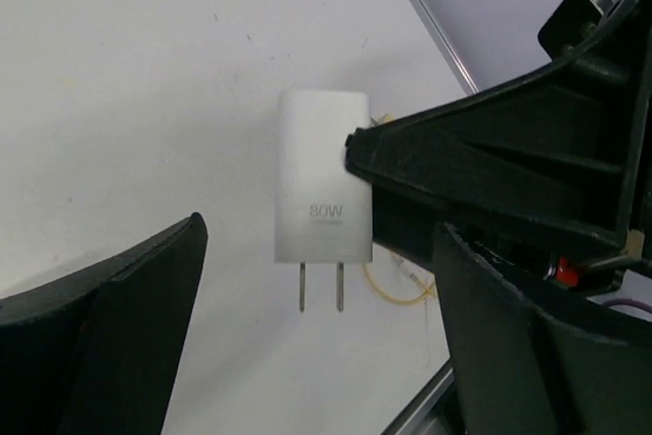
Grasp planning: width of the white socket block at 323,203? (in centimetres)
Around 2.5 cm across.
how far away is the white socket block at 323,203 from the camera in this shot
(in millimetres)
It's roughly 143 mm from the lens.
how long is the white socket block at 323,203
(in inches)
2.1 in.
